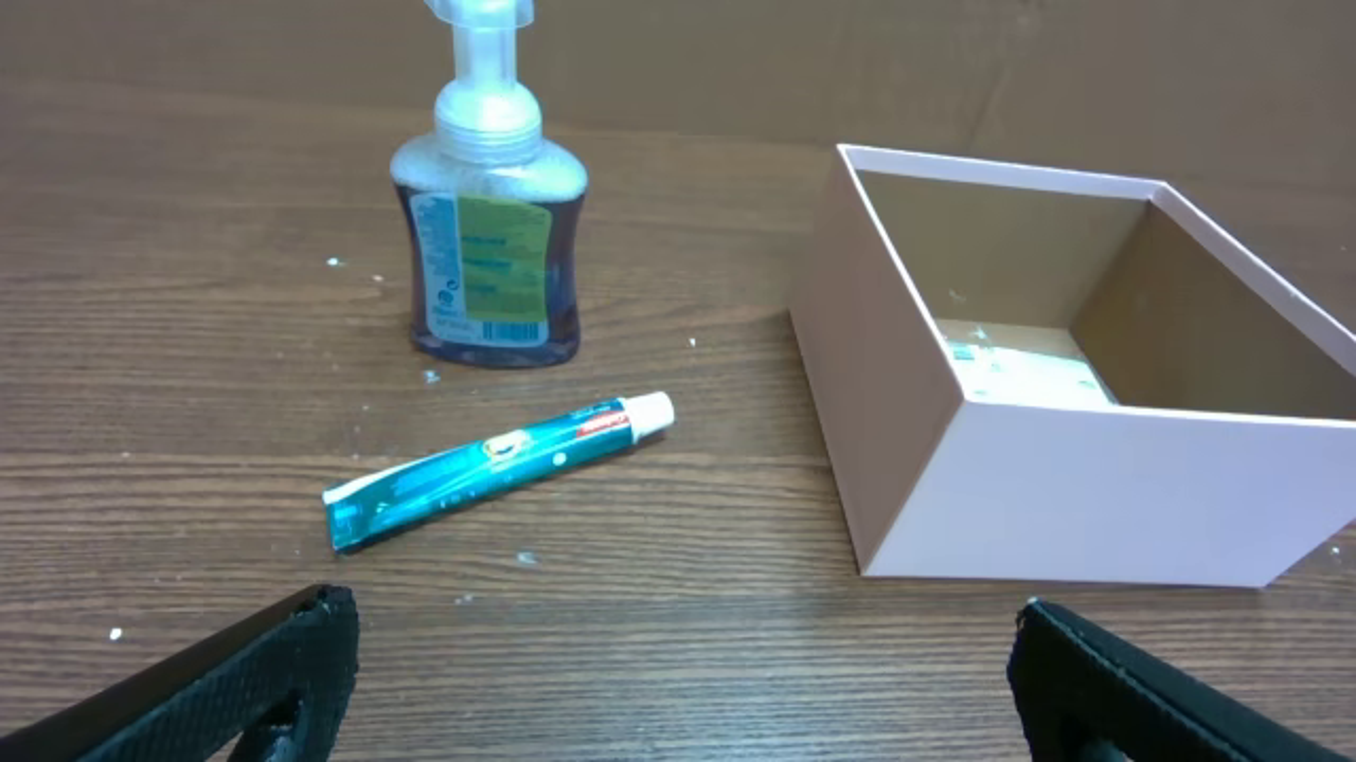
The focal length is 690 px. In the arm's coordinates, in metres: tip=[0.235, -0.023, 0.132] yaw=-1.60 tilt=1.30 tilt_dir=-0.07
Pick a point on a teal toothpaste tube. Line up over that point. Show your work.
Teal toothpaste tube: pixel (388, 500)
Spot straight below the gripper: below the image
Error right in the image ~ -0.092 m
Error up in the image ~ 0.118 m
Image right, in the arm's axes = (cos(yaw), sin(yaw)) = (cos(-1.60), sin(-1.60)) = (-0.029, -1.000)
Image up, in the arm's axes = (-sin(yaw), cos(yaw)) = (1.000, -0.029)
Move = error right * image right + error up * image up = -0.092 * (-0.029, -1.000) + 0.118 * (1.000, -0.029) = (0.121, 0.089) m
Goal = tip + move = (0.235, -0.023) + (0.121, 0.089) = (0.356, 0.066) m
Length of the move = sqrt(0.121**2 + 0.089**2) = 0.150 m
Lined up to begin with (within 0.02 m)? 0.150 >= 0.02, so no
